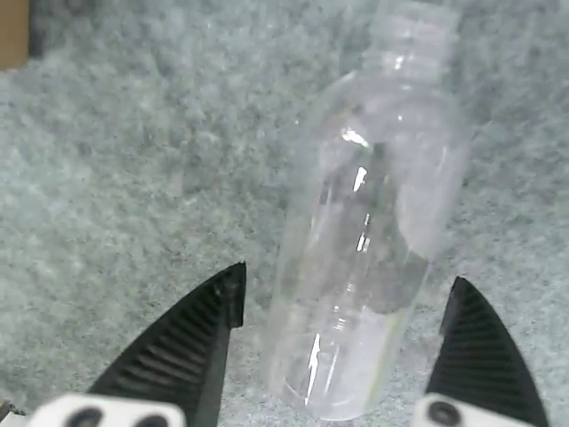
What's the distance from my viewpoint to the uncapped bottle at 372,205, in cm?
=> around 13.2 cm
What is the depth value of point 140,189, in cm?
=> around 13.5 cm
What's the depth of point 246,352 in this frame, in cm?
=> around 16.6 cm
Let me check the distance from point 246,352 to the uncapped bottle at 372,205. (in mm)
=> around 82 mm
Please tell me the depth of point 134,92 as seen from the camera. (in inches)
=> around 4.8 in
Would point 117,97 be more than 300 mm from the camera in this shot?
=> no
